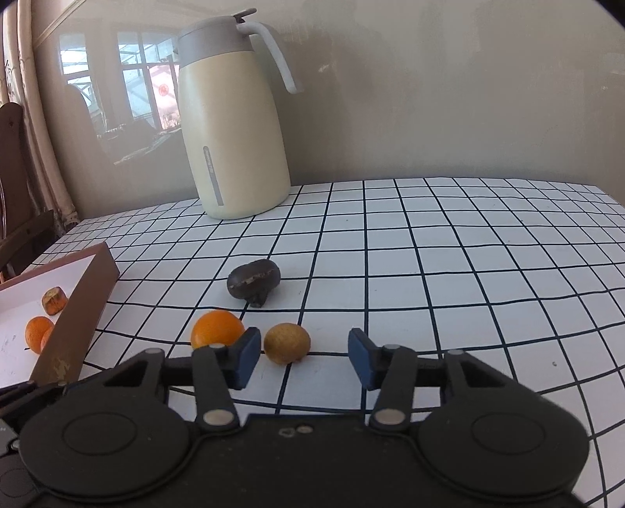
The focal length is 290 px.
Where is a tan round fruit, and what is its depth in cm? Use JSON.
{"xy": [287, 343], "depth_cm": 16.2}
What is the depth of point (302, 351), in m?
0.17
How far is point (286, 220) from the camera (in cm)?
34.1
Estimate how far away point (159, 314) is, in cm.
22.9
